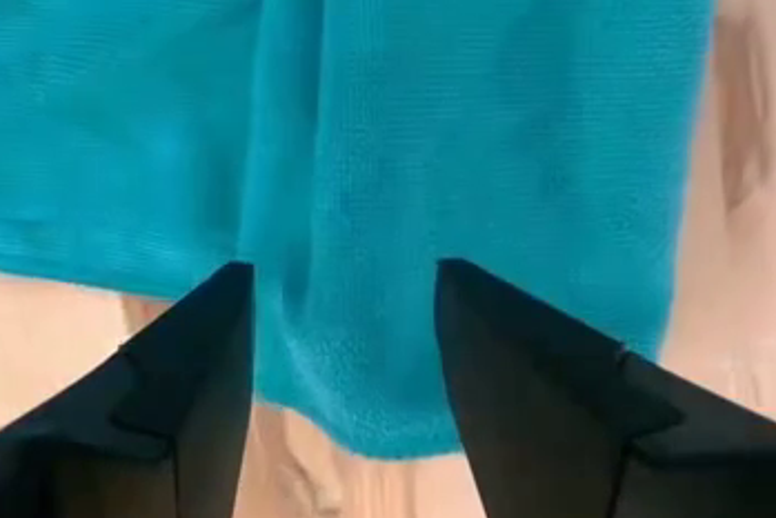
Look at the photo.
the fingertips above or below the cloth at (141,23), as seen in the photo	below
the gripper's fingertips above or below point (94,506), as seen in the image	above
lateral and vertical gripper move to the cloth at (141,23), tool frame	left 0.043 m, then up 0.032 m
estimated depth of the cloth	0.159 m
